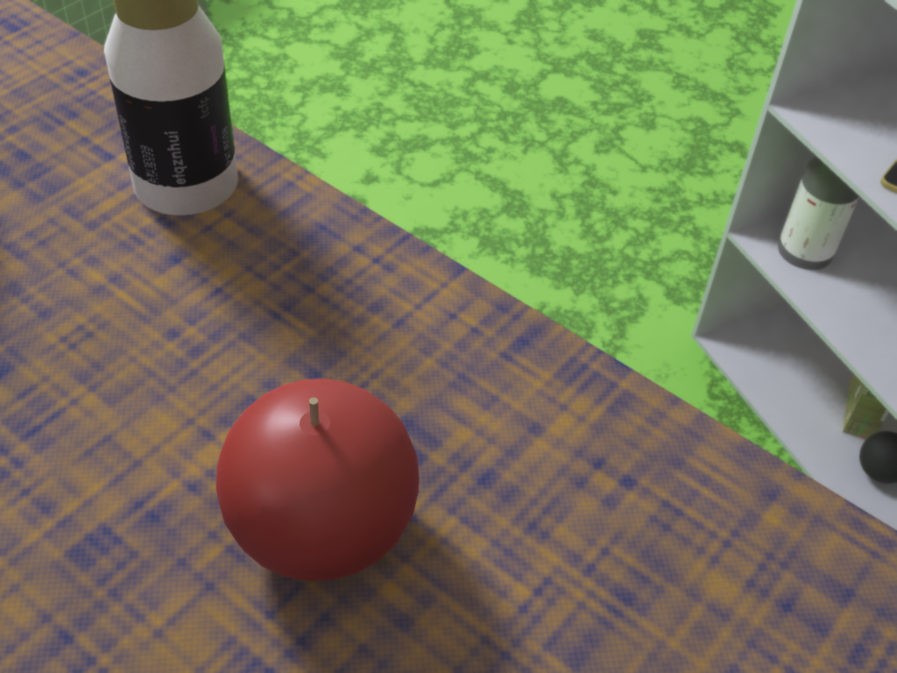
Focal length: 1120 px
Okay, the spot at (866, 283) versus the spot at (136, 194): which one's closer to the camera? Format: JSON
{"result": "spot at (136, 194)"}

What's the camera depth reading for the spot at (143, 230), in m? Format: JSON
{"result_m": 0.5}

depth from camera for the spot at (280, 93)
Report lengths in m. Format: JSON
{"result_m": 1.9}

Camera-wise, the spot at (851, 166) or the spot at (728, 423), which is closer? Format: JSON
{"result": "spot at (851, 166)"}

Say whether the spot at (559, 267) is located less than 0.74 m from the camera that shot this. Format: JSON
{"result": false}

